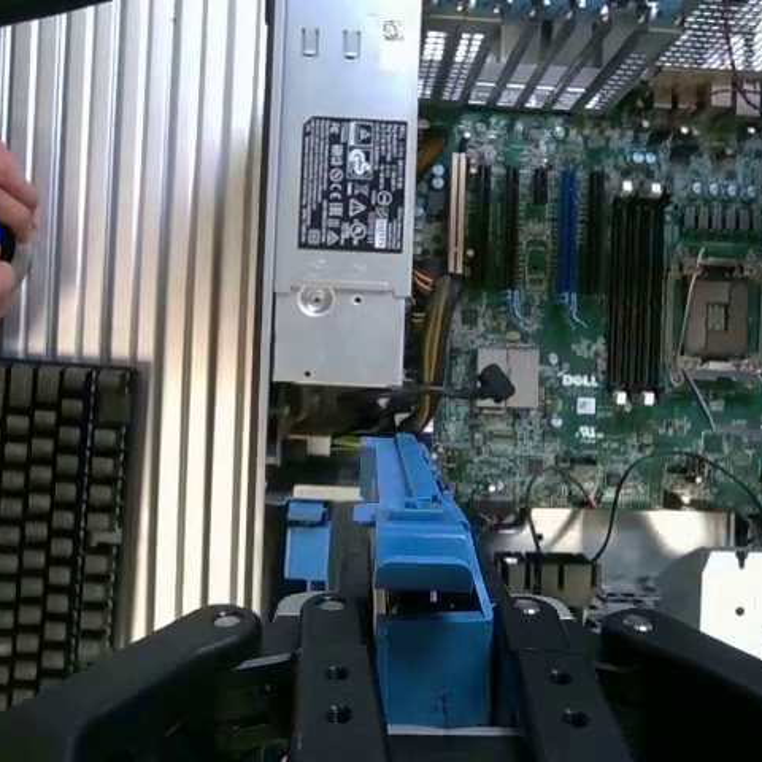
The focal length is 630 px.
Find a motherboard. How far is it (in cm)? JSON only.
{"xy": [646, 300], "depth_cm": 45.5}
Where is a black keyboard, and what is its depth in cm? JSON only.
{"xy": [40, 440], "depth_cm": 42.9}
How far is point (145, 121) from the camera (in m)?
0.468
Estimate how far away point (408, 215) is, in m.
0.302
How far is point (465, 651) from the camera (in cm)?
10.8
